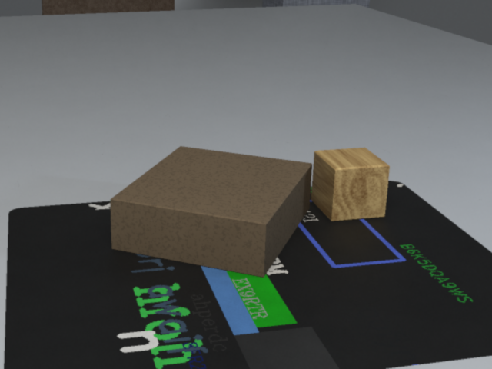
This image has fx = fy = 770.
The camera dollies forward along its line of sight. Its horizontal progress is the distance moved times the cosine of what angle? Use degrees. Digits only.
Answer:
21
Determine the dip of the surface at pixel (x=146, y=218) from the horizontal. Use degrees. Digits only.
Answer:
90
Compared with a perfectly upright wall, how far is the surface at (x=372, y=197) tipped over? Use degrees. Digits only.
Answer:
0
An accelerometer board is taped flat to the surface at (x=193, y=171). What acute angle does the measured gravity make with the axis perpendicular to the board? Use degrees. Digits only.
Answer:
0
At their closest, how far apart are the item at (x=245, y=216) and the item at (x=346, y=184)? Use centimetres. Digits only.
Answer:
0.7
